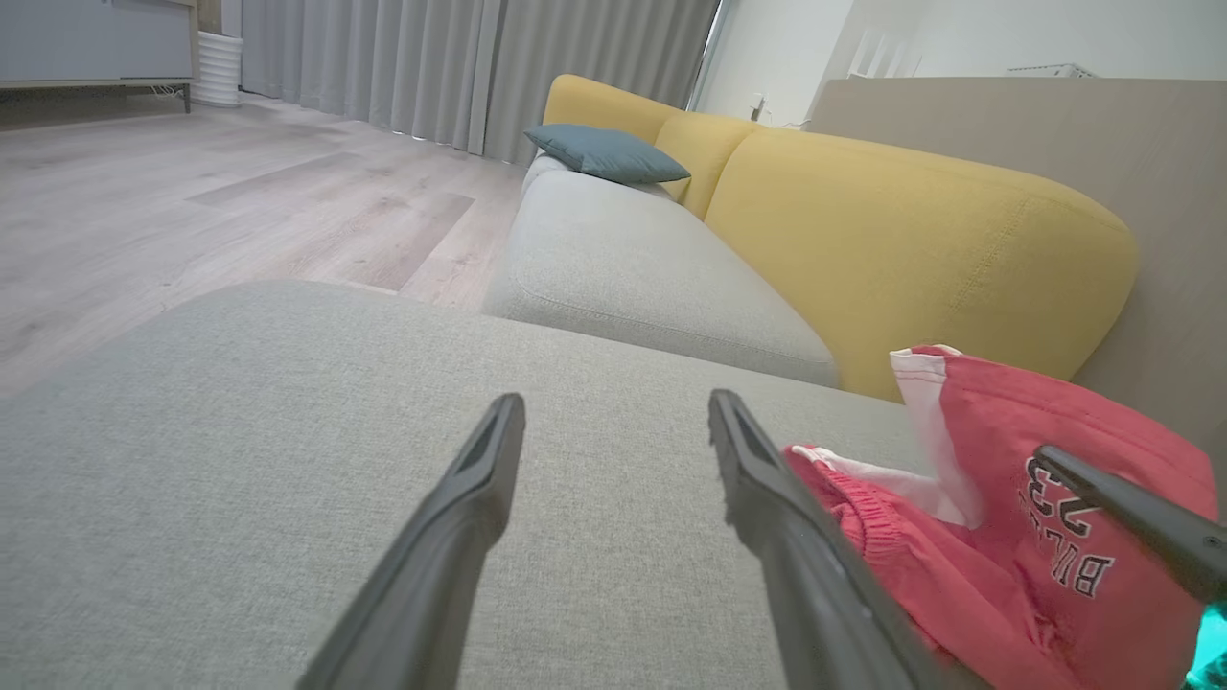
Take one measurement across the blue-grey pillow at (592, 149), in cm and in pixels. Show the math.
True size ≈ 65.4 cm
Opposite edges: (526, 131), (688, 176)
Size in the image = √((688 − 526)² + (176 − 131)²) = 168 px
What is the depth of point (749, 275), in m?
1.01
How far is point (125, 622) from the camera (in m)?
0.16
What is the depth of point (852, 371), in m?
0.78
